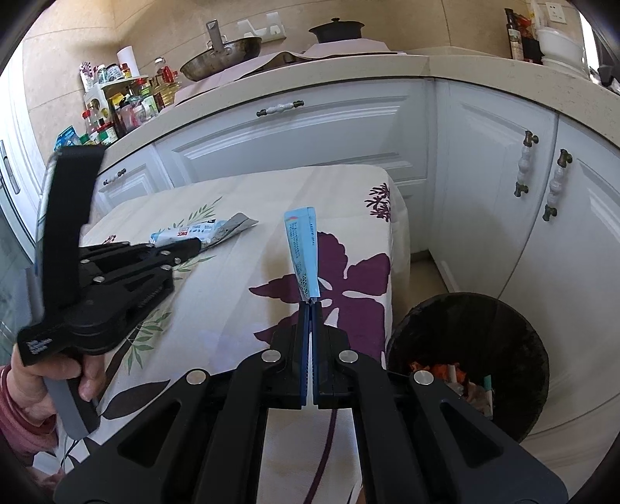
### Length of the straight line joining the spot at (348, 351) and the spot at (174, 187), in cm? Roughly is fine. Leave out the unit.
75

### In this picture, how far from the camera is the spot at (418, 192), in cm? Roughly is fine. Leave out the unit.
69

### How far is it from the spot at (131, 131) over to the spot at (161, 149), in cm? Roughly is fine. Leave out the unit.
21

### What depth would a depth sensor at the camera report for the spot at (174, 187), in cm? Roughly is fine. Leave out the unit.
64

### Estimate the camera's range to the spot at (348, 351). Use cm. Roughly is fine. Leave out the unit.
8

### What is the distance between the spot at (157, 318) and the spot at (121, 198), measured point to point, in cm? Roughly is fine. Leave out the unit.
72

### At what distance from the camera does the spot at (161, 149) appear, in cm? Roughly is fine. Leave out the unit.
55

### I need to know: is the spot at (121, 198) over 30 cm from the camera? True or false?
True.

